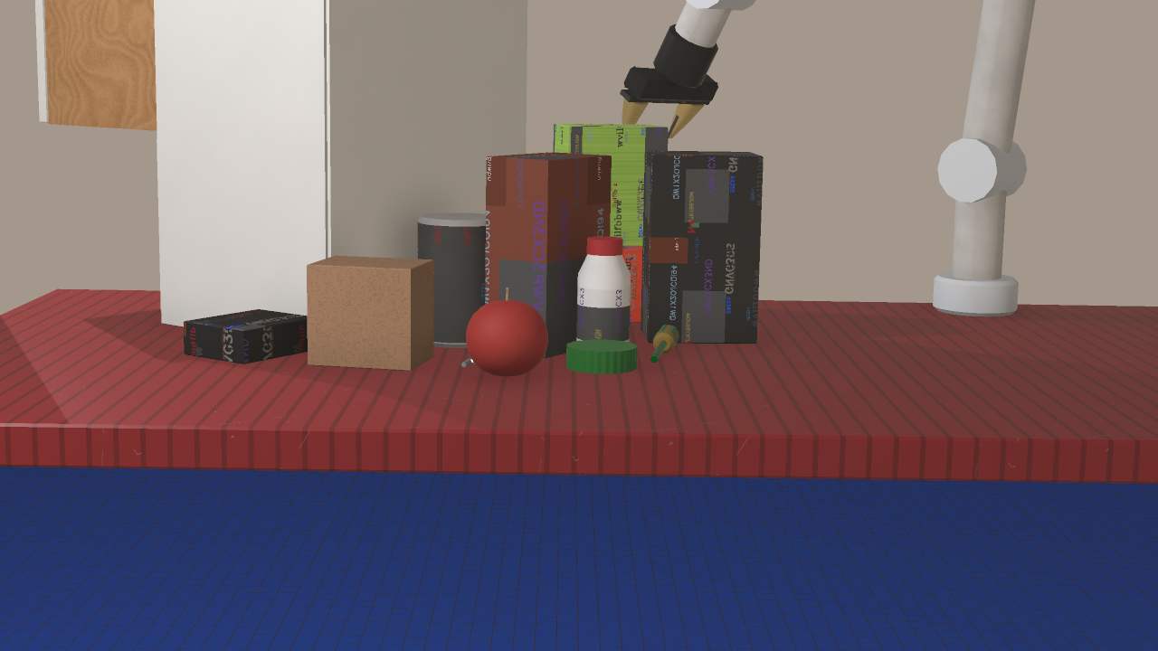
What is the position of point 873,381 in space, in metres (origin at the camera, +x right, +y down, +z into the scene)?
(0.232, 0.044, 1.297)

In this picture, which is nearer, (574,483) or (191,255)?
(191,255)

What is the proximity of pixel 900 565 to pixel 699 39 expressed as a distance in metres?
2.035

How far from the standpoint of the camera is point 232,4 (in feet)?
4.611

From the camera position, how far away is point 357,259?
4.425ft

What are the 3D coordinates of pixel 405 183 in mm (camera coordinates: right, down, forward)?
(-151, -123, 1434)

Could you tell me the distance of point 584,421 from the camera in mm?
1136

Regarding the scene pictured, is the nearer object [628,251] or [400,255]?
[400,255]

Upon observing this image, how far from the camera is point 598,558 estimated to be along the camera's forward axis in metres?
3.598

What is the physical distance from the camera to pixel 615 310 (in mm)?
1362

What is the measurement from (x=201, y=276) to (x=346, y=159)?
0.650ft

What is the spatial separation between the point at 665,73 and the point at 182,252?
61.6cm

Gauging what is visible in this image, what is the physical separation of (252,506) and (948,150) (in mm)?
2663

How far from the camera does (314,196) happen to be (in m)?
1.372

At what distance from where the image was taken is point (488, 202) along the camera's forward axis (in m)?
1.382

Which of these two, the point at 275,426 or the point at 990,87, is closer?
the point at 275,426

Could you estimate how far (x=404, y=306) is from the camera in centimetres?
129.7
